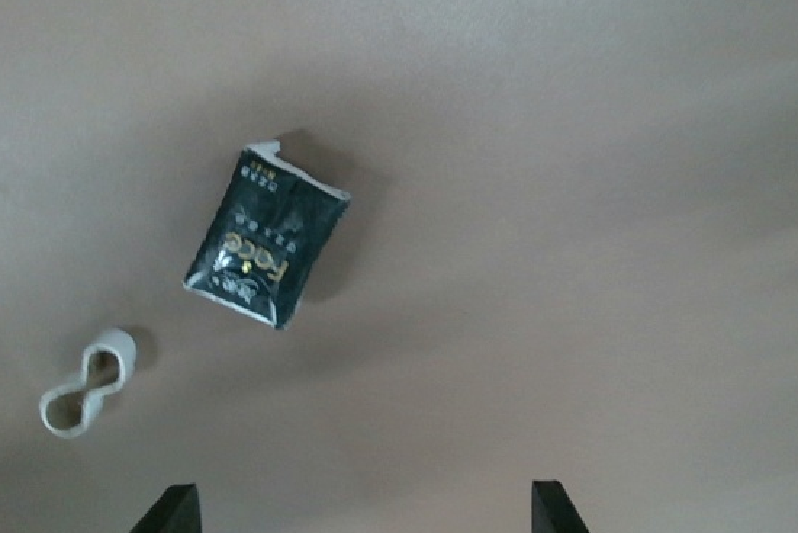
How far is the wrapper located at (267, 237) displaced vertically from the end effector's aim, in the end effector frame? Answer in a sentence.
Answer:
Jog 7.1 centimetres up.
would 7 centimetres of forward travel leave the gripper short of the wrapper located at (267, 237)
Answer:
yes
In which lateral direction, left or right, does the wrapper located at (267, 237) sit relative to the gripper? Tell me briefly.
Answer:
Left, as far as I can tell.
